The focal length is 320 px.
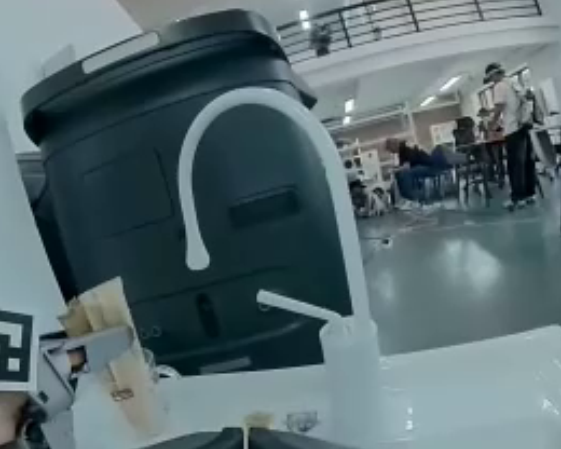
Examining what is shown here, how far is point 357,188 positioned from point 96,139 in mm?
3976

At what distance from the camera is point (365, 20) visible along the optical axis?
5.110 metres

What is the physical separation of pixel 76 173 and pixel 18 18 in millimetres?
1827

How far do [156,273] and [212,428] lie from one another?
0.956 ft

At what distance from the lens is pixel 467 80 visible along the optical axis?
4.823 meters

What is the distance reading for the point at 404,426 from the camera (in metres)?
0.285

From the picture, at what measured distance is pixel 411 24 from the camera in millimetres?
4849

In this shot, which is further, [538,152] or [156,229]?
[538,152]

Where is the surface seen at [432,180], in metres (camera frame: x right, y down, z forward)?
(1.996, -0.609, 4.161)

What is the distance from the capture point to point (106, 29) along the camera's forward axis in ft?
7.371

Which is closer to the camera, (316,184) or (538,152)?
(316,184)

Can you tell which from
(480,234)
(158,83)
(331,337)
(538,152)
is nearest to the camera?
(331,337)

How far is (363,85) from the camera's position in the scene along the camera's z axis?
17.132 feet

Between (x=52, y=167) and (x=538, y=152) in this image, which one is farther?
(x=538, y=152)

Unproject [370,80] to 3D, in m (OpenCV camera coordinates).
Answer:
(1.475, -2.360, 5.185)

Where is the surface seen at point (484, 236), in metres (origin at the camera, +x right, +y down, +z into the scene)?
(1.651, 0.060, 2.452)

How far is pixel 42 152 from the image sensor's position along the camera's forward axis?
54.0 cm

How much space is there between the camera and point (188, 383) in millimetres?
420

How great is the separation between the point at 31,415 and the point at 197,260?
249mm

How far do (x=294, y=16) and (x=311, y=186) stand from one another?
5771 millimetres

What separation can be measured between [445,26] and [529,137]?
116.91 inches

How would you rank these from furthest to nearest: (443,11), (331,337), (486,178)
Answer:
(443,11) > (486,178) > (331,337)

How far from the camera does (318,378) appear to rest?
0.387m
